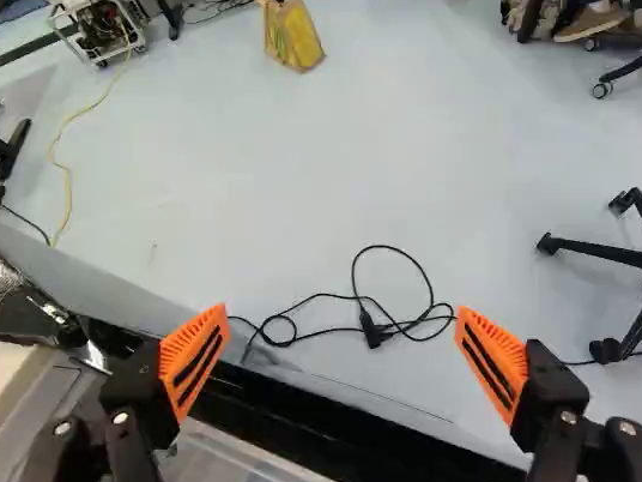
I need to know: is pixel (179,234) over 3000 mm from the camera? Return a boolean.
false
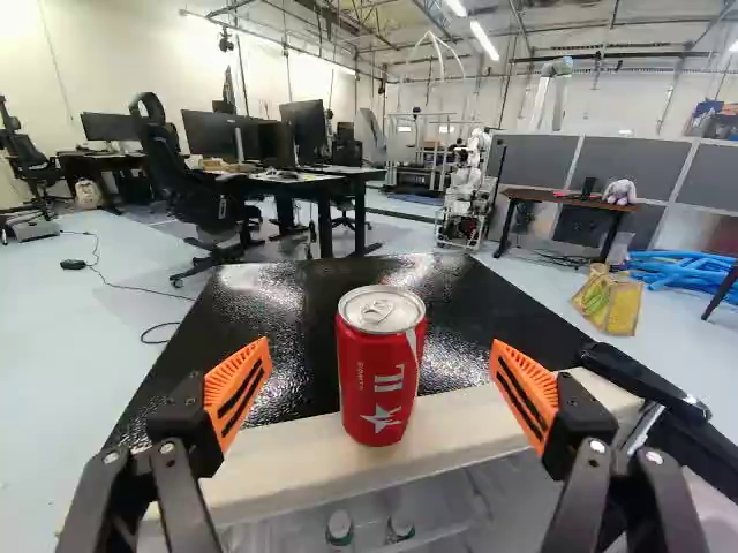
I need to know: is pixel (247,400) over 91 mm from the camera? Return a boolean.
true
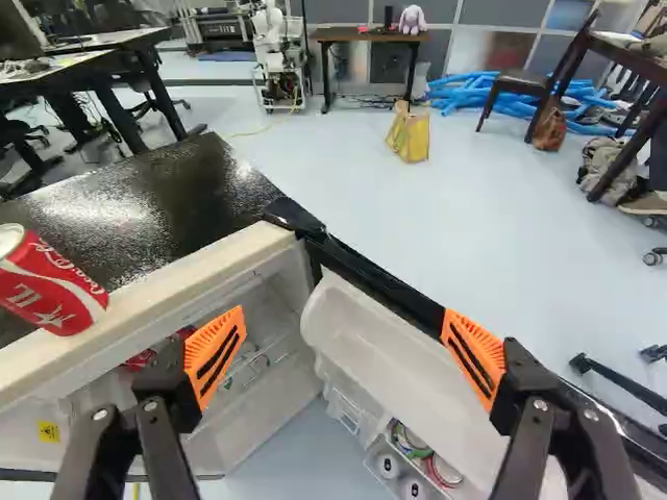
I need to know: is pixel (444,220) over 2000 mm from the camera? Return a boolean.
false
